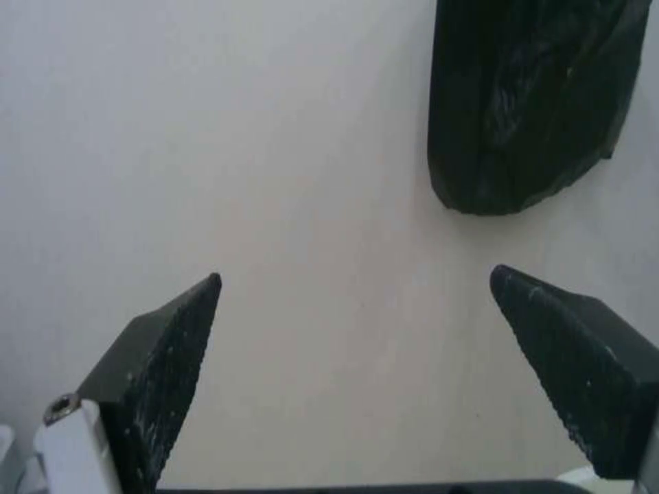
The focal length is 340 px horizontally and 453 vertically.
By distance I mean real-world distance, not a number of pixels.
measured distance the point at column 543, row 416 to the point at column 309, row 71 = 58.4 centimetres.
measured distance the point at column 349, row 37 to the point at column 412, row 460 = 56.5 centimetres.
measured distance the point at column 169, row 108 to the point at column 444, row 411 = 61.9 centimetres.
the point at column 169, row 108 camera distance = 55.1 centimetres.
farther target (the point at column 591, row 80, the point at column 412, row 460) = The point at column 412, row 460.
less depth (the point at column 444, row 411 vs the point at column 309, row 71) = The point at column 309, row 71.
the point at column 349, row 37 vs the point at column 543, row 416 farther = The point at column 543, row 416.
